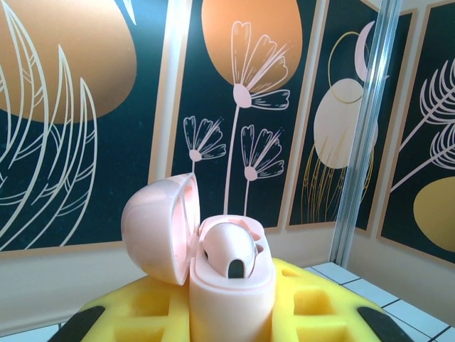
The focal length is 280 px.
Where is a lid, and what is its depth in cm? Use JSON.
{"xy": [161, 215], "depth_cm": 6.3}
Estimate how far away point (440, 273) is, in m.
0.671
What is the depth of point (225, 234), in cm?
6.5
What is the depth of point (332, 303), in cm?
6.3
